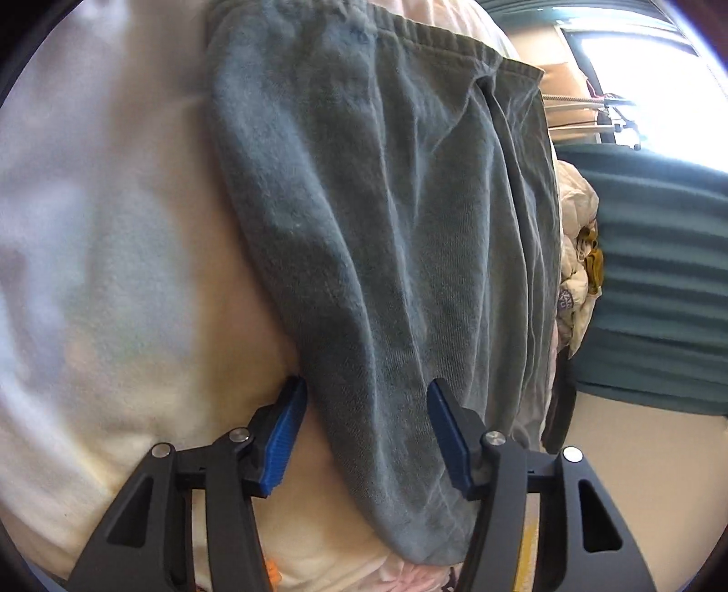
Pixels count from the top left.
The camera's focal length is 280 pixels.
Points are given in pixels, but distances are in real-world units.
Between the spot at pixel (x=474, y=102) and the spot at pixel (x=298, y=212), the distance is 0.139 metres.
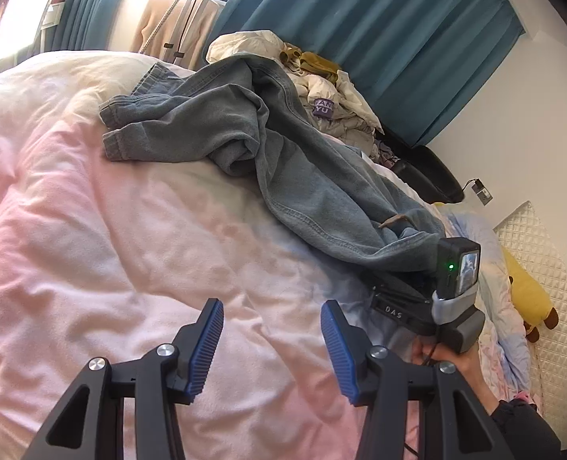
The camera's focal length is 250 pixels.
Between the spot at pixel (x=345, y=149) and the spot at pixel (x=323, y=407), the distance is 0.393 metres.
